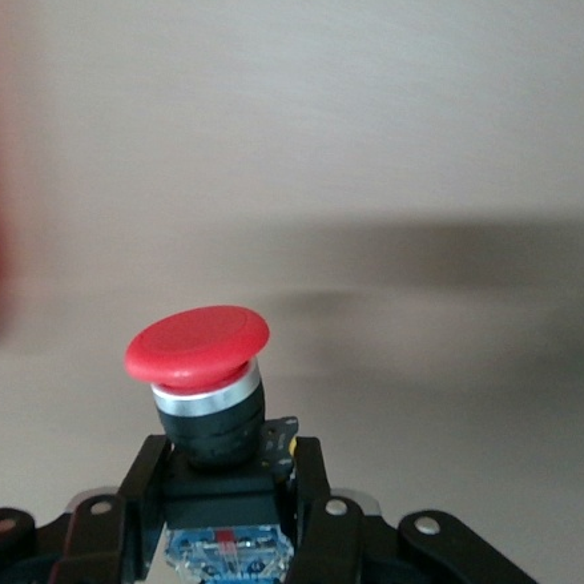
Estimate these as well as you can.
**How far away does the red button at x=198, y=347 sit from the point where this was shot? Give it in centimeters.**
That's 13.2 cm.

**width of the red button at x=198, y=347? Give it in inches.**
Around 1.5 in across.

